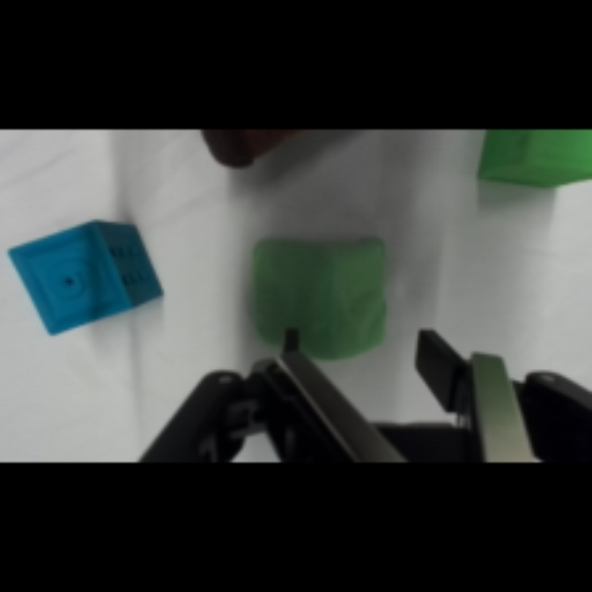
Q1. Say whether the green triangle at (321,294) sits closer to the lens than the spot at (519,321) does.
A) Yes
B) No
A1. A

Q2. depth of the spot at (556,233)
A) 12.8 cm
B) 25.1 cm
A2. B

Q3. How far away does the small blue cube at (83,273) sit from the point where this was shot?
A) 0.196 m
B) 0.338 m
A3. A

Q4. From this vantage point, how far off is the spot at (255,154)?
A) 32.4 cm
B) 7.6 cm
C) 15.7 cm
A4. C

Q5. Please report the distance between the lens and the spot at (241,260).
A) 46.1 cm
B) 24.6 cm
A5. B

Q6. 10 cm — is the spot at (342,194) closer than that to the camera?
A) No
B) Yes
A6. A

